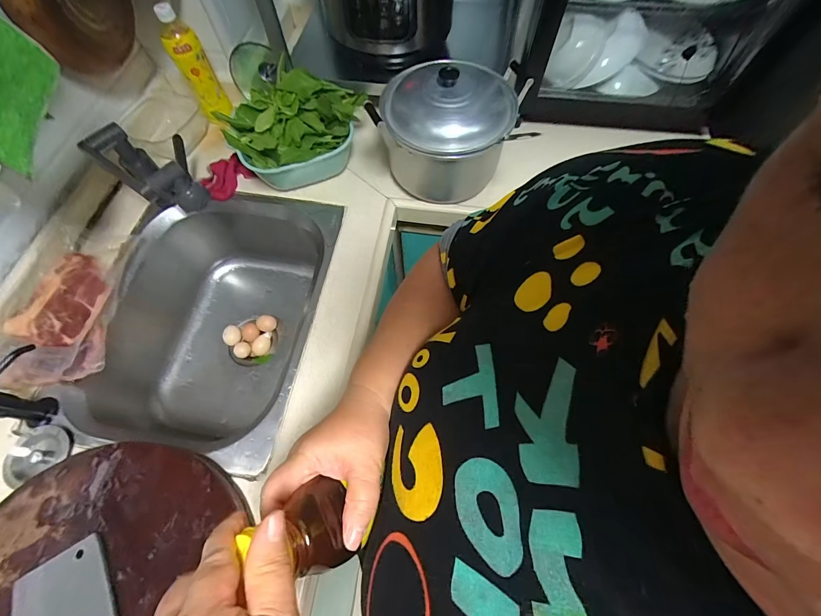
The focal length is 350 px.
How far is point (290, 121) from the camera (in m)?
0.62
